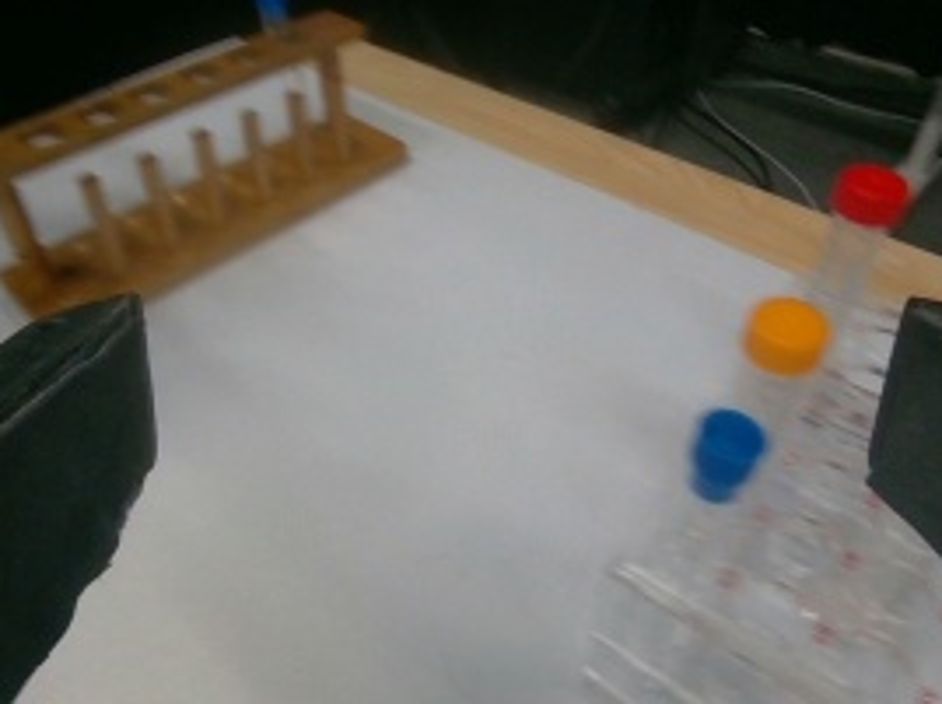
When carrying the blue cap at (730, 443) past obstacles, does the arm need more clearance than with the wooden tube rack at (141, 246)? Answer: No
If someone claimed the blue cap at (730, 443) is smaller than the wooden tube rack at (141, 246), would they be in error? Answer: No
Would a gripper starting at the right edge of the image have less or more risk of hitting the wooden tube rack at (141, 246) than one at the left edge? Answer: Less
